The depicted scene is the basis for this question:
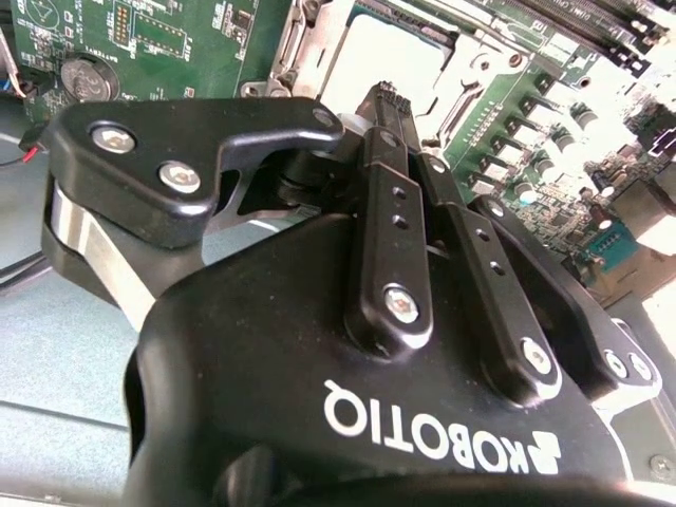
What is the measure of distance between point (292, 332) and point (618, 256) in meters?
0.227

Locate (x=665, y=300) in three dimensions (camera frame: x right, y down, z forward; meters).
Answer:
(0.157, 0.023, 0.198)

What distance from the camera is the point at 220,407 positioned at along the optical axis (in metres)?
0.049

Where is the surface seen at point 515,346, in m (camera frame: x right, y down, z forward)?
(0.029, 0.015, 0.068)

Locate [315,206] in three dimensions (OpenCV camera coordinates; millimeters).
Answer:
(-6, -12, 113)

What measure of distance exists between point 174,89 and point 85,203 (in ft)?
0.434

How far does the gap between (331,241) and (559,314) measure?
55 millimetres

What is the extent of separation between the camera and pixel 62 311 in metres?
0.152

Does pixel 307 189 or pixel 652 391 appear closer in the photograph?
pixel 652 391

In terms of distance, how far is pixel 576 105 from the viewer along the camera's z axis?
17.8 centimetres

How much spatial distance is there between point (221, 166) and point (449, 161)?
0.476 ft

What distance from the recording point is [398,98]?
5.88 inches

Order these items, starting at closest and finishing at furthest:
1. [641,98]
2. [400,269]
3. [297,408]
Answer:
[297,408], [400,269], [641,98]

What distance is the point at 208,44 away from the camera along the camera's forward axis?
6.62 inches

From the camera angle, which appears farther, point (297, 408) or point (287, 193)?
point (287, 193)

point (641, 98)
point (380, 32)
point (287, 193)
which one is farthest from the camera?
point (641, 98)

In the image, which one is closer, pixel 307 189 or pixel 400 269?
pixel 400 269

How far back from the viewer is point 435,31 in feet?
0.517

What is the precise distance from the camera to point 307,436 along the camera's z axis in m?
0.050

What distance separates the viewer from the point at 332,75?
16.7 centimetres

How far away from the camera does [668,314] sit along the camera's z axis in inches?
7.68

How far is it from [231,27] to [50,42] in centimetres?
7.7
